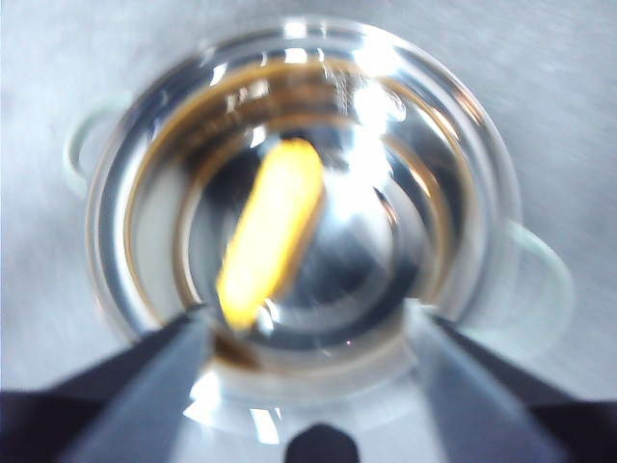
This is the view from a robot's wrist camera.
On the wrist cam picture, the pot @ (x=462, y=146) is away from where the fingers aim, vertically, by 2.5 centimeters up.
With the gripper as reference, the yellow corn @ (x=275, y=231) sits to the left.
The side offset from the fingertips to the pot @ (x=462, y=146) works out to 8.7 centimeters right.
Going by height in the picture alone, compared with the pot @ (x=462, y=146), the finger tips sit lower.
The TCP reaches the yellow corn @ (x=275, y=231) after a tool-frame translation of 2.6 centimeters left, 2.7 centimeters down and 14.8 centimeters forward.
